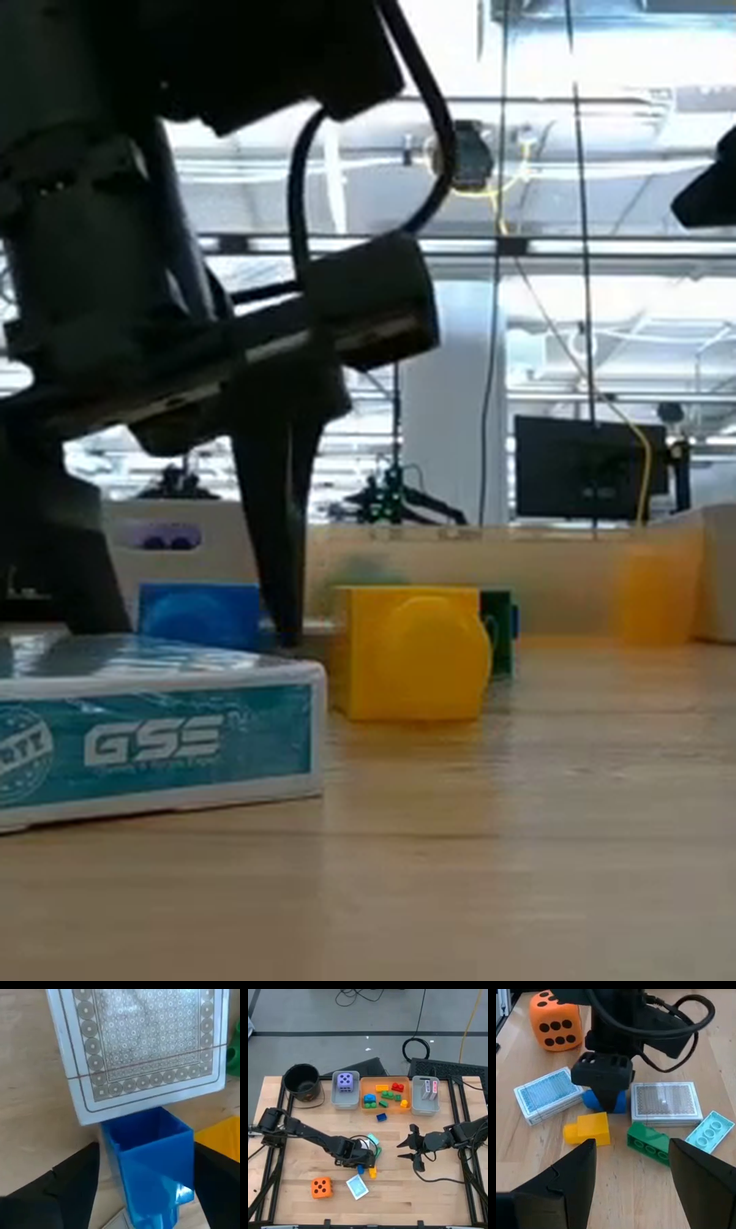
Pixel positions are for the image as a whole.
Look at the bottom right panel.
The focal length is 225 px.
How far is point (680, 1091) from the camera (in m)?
0.315
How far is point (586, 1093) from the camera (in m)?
0.311
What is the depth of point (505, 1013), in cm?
50.6
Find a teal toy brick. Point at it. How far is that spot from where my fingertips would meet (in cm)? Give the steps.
Where the fingertips would meet: at (632, 1146), depth ≈ 10.9 cm
Teal toy brick: at (710, 1133), depth ≈ 28.1 cm
Forward = object depth - fingertip depth = 28.1 - 10.9 = 17.2 cm
Right of the fingertips ≈ 11.6 cm
Down from the fingertips ≈ 1.2 cm
Straight-line distance = √(forward² + right² + down²) = √(17.2² + 11.6² + 1.2²) = 20.8 cm
